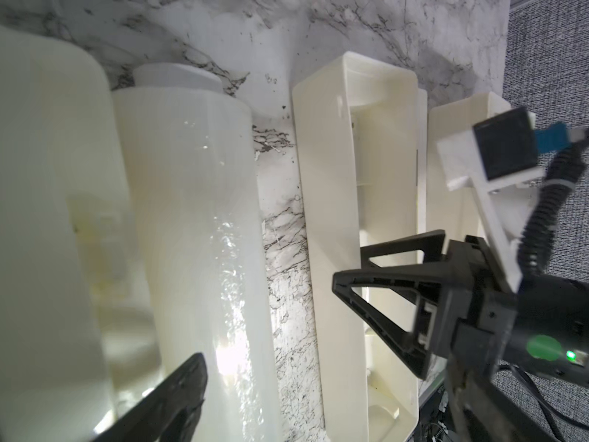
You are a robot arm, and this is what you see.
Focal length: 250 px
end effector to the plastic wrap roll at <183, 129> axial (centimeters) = 5
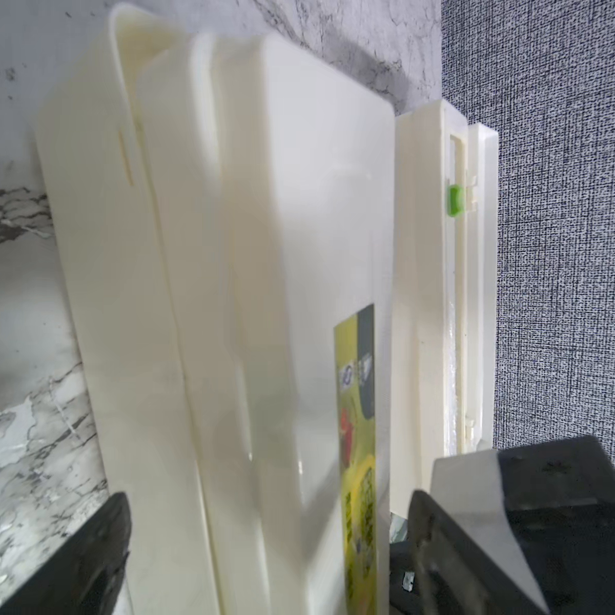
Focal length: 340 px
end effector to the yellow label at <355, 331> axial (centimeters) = 3
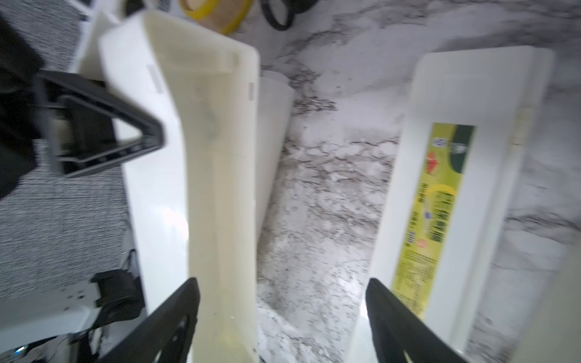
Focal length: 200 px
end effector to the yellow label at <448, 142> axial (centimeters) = 14
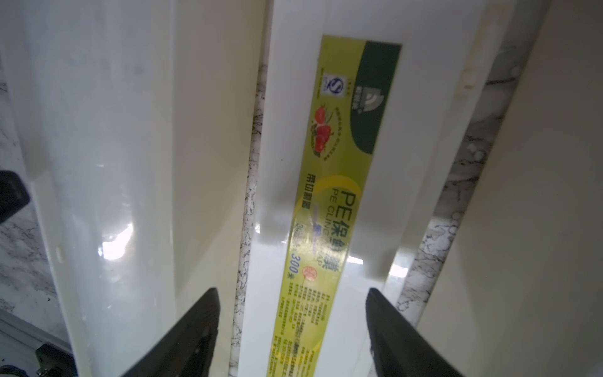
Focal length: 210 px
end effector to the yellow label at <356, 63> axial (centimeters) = 3
